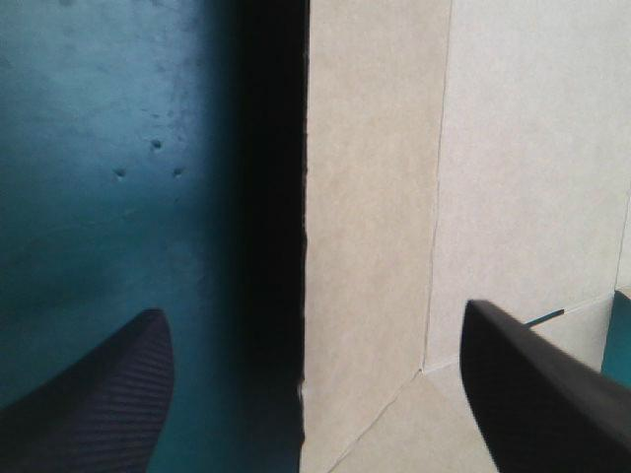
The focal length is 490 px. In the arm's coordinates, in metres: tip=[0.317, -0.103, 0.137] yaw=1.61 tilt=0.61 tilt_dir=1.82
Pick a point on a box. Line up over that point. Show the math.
Box: at (513, 149)
Spot straight below the gripper: (217, 270)
Gap right in the picture: about 0.157 m
Gap up in the picture: about 0.028 m
Picture right, in the arm's axes = (cos(yaw), sin(yaw)) = (cos(1.61), sin(1.61)) = (-0.039, 0.999)
Picture up, in the arm's axes = (-sin(yaw), cos(yaw)) = (-0.999, -0.039)
Move = gap right * picture right + gap up * picture up = 0.157 * (-0.039, 0.999) + 0.028 * (-0.999, -0.039) = (-0.034, 0.156) m
Goal = tip + move = (0.317, -0.103) + (-0.034, 0.156) = (0.283, 0.053) m
Length of the move = sqrt((-0.034)^2 + 0.156^2) = 0.160 m
Lined up before moving (within 0.02 m)? 0.160 >= 0.02, so no
